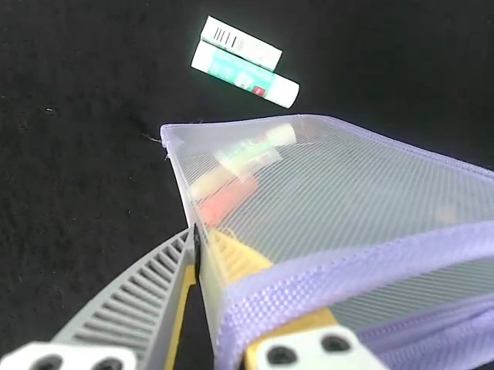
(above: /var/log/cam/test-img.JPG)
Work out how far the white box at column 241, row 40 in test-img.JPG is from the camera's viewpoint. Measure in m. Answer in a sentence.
Along the camera's viewing axis, the white box at column 241, row 40 in test-img.JPG is 0.282 m out.
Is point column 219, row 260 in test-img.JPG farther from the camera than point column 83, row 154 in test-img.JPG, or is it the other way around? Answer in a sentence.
Of point column 219, row 260 in test-img.JPG and point column 83, row 154 in test-img.JPG, the more remote from the camera is point column 83, row 154 in test-img.JPG.
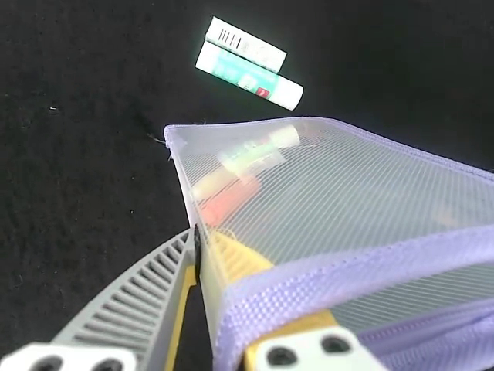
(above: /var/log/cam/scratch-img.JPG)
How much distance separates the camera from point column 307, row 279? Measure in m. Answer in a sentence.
The camera sees point column 307, row 279 at a depth of 0.090 m.
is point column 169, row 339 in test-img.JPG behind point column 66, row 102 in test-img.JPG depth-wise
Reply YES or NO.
NO
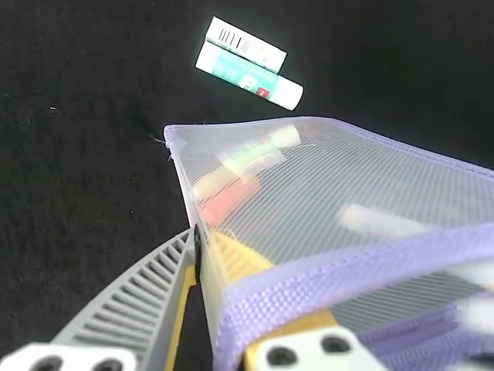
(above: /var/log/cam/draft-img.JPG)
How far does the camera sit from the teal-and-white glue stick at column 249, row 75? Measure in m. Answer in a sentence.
The teal-and-white glue stick at column 249, row 75 is at a depth of 0.288 m.
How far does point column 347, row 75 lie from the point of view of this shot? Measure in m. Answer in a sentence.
The distance between the lens and point column 347, row 75 is 0.291 m.
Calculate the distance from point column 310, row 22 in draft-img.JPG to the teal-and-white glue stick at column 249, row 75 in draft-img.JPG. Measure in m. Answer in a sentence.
The distance separating point column 310, row 22 in draft-img.JPG and the teal-and-white glue stick at column 249, row 75 in draft-img.JPG is roughly 0.065 m.
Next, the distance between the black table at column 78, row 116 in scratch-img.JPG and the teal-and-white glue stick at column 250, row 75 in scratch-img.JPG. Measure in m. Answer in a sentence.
Going straight from the black table at column 78, row 116 in scratch-img.JPG to the teal-and-white glue stick at column 250, row 75 in scratch-img.JPG covers 0.137 m.
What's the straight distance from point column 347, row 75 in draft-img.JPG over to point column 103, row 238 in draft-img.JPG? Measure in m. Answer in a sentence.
In the real scene, point column 347, row 75 in draft-img.JPG and point column 103, row 238 in draft-img.JPG are separated by 0.235 m, point to point.
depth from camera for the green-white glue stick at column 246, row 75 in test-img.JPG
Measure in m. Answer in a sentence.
Measured from the camera, the green-white glue stick at column 246, row 75 in test-img.JPG is 0.287 m away.
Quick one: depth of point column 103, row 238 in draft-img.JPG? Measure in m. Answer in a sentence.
Looking through the camera, point column 103, row 238 in draft-img.JPG is about 0.271 m away.
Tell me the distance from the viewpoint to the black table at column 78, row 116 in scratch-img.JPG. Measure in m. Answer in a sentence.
The camera is separated from the black table at column 78, row 116 in scratch-img.JPG by 0.259 m.
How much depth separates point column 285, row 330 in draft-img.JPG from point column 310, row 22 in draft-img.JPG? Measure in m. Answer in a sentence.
The depth gap between point column 285, row 330 in draft-img.JPG and the farther point column 310, row 22 in draft-img.JPG is 0.200 m.
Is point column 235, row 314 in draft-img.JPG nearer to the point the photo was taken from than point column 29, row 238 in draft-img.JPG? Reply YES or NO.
YES
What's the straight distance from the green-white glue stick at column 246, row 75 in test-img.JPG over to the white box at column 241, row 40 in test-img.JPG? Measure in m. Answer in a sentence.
The Euclidean distance from the green-white glue stick at column 246, row 75 in test-img.JPG to the white box at column 241, row 40 in test-img.JPG measures 0.027 m.
